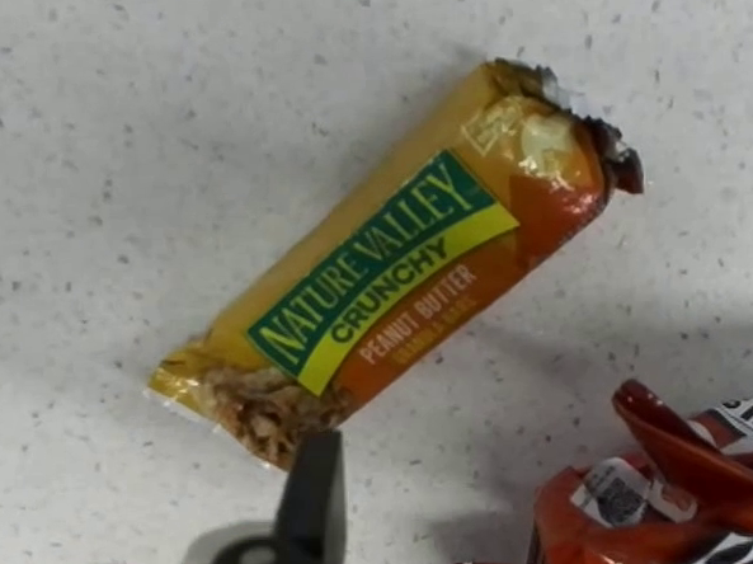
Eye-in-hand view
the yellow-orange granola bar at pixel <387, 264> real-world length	11.7 cm
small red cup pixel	Not visible
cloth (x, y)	Cloth not visible
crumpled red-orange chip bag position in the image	<679, 545>
